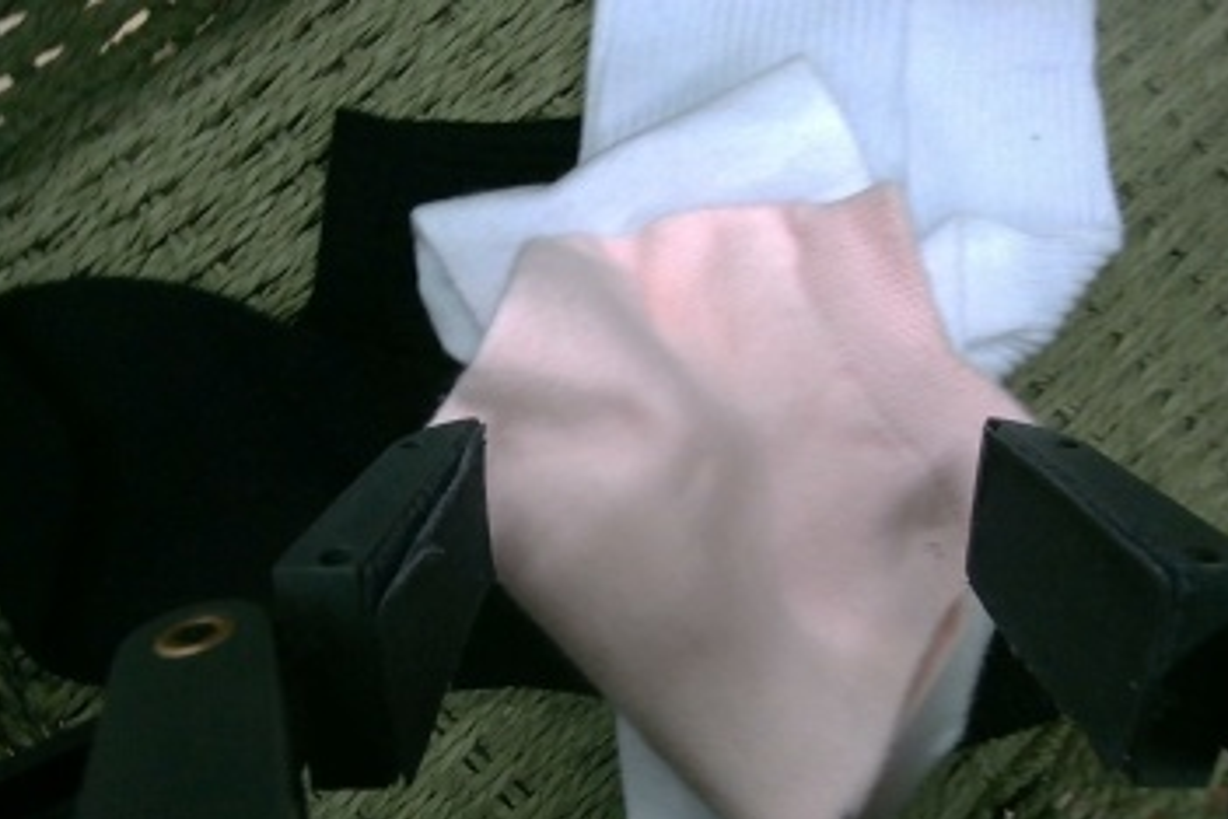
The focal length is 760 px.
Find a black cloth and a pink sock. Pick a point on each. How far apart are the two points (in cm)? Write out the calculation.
Black cloth: at (169, 421), depth ≈ 14.4 cm
Pink sock: at (722, 393), depth ≈ 11.8 cm
Gap in the image plane ≈ 10.4 cm
Depth gap = 14.4 − 11.8 = 2.6 cm
Distance = √(gap in the image plane² + depth gap²) = √(10.4² + 2.6²) = 10.7 cm
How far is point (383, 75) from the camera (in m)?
0.17
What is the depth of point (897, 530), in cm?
11.1
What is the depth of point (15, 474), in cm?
13.9
